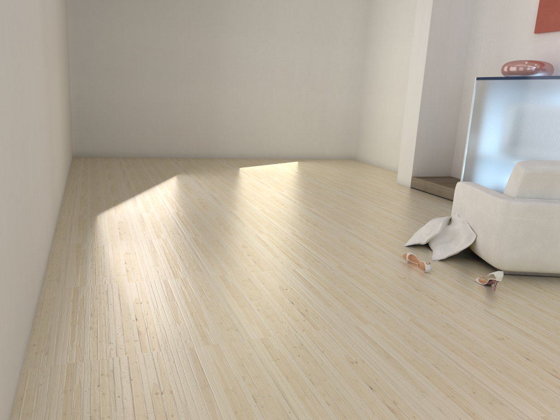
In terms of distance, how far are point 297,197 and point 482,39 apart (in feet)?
11.4

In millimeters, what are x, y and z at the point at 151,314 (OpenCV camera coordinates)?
(-705, 571, 2656)

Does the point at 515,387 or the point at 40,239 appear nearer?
the point at 515,387

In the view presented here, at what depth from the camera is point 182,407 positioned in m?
1.89

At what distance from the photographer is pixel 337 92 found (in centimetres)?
963

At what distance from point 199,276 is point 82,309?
80 cm

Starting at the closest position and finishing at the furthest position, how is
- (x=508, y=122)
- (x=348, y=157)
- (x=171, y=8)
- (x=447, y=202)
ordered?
(x=508, y=122) → (x=447, y=202) → (x=171, y=8) → (x=348, y=157)

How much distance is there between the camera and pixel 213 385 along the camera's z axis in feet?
6.71

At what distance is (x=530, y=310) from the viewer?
3.00m

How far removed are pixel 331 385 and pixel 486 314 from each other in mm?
1304

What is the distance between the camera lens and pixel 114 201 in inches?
205

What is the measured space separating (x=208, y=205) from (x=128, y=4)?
4.60 metres

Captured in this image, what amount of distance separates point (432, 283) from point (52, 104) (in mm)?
3438

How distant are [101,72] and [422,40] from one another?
16.8ft

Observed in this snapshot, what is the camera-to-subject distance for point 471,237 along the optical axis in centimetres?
383

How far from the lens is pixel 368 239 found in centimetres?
434

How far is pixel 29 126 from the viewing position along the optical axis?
2590mm

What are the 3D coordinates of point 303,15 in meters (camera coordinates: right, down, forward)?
(0.44, -3.62, 9.03)

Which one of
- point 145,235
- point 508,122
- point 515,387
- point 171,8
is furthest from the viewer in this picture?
point 171,8

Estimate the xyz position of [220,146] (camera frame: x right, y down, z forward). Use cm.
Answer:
(-112, -119, 905)

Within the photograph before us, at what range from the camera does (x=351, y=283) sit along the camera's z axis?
10.7ft

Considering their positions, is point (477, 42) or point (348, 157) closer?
point (477, 42)

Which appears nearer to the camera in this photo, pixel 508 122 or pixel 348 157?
pixel 508 122
